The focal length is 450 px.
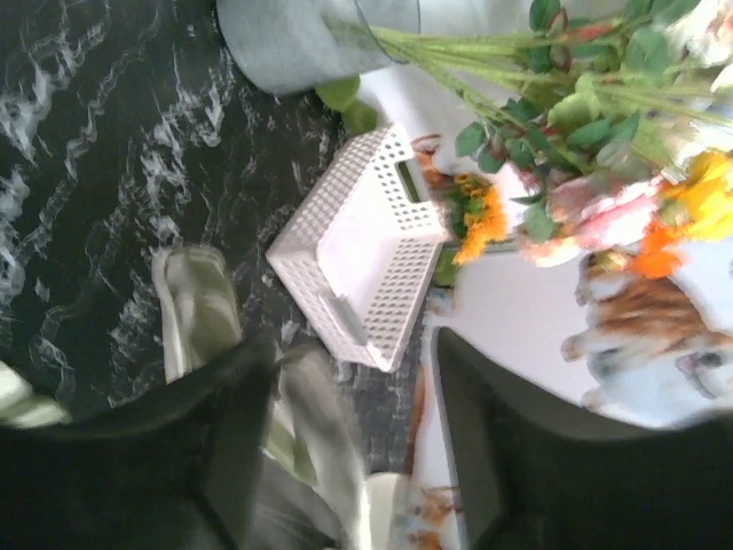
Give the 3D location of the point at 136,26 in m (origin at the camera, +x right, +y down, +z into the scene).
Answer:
(-0.193, -0.220, 0.387)

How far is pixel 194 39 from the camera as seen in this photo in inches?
17.28

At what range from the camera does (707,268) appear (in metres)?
0.746

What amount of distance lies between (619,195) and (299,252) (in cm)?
30.4

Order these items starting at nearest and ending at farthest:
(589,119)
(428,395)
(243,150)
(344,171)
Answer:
(589,119) → (243,150) → (344,171) → (428,395)

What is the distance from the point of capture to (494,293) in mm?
927

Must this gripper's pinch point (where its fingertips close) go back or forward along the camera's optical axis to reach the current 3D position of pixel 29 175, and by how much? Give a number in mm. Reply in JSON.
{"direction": "forward", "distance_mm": 163}

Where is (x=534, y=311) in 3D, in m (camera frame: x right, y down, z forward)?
(0.342, 0.062, 0.867)

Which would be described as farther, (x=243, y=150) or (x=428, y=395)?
(x=428, y=395)

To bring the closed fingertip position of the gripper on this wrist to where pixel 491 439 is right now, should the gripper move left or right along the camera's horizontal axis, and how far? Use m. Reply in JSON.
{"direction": "right", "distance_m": 0.026}

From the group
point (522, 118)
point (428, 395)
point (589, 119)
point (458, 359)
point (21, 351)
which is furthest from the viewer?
point (428, 395)

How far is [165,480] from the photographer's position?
6.4cm

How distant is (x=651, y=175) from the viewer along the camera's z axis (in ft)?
1.263

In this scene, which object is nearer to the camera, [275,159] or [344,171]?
[275,159]

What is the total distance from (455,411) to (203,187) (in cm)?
38.9

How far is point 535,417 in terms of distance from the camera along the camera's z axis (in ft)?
0.242

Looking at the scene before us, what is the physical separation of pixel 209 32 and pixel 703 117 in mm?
489

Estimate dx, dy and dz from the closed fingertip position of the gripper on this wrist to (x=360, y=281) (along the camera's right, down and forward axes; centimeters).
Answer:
(0.4, -1.5, 52.2)

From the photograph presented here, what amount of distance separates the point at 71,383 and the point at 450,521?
2.201 ft

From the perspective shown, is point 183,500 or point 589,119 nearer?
point 183,500

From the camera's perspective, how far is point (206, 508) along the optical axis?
8.2 cm

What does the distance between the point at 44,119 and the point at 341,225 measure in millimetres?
378

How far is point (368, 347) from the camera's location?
53.4 centimetres

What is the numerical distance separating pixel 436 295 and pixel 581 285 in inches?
11.46

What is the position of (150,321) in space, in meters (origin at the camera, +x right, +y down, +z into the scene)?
(-0.179, 0.037, 0.387)

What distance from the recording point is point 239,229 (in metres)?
0.480

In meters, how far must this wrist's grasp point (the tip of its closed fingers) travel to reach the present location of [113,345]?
0.288
